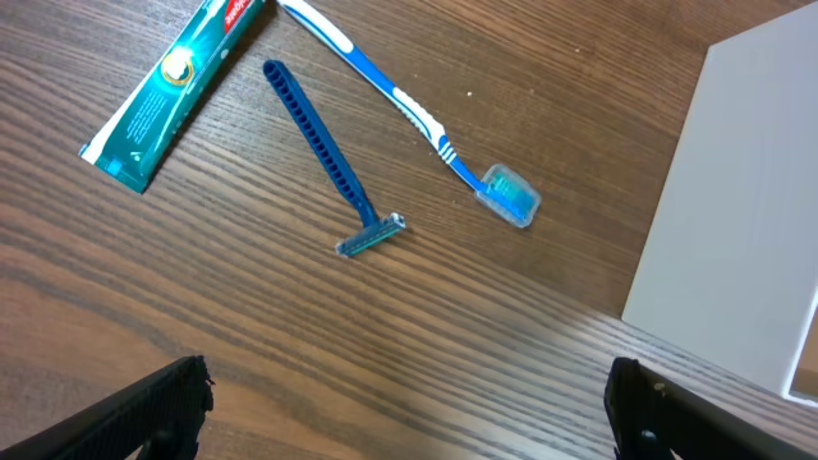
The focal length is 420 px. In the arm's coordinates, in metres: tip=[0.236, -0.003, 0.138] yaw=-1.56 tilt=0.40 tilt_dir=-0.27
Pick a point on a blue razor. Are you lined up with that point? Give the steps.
Blue razor: at (378, 229)
Where the gripper would land: (378, 270)
Error right in the image ≈ -0.001 m
Error up in the image ≈ 0.025 m
Image right, in the arm's axes = (cos(yaw), sin(yaw)) = (cos(-1.56), sin(-1.56)) = (0.011, -1.000)
Image up, in the arm's axes = (-sin(yaw), cos(yaw)) = (1.000, 0.011)
Move = error right × image right + error up × image up = -0.001 × (0.011, -1.000) + 0.025 × (1.000, 0.011) = (0.025, 0.001) m
Target = tip + move = (0.236, -0.003) + (0.025, 0.001) = (0.261, -0.002) m
Length of the move = √(0.025² + 0.001²) = 0.025 m
Lined up (within 0.02 m)? 0.025 ≥ 0.02, so no
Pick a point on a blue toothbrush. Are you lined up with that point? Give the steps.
Blue toothbrush: at (506, 193)
Where the gripper would land: (378, 270)
Error right in the image ≈ 0.073 m
Error up in the image ≈ 0.046 m
Image right, in the arm's axes = (cos(yaw), sin(yaw)) = (cos(-1.56), sin(-1.56)) = (0.011, -1.000)
Image up, in the arm's axes = (-sin(yaw), cos(yaw)) = (1.000, 0.011)
Move = error right × image right + error up × image up = 0.073 × (0.011, -1.000) + 0.046 × (1.000, 0.011) = (0.047, -0.072) m
Target = tip + move = (0.236, -0.003) + (0.047, -0.072) = (0.283, -0.075) m
Length of the move = √(0.047² + (-0.072)²) = 0.086 m
Lined up (within 0.02 m)? 0.086 ≥ 0.02, so no
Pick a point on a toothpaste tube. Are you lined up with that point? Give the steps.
Toothpaste tube: at (125, 147)
Where the gripper would land: (378, 270)
Error right in the image ≈ -0.133 m
Error up in the image ≈ 0.067 m
Image right, in the arm's axes = (cos(yaw), sin(yaw)) = (cos(-1.56), sin(-1.56)) = (0.011, -1.000)
Image up, in the arm's axes = (-sin(yaw), cos(yaw)) = (1.000, 0.011)
Move = error right × image right + error up × image up = -0.133 × (0.011, -1.000) + 0.067 × (1.000, 0.011) = (0.066, 0.134) m
Target = tip + move = (0.236, -0.003) + (0.066, 0.134) = (0.302, 0.131) m
Length of the move = √(0.066² + 0.134²) = 0.149 m
Lined up (within 0.02 m)? 0.149 ≥ 0.02, so no
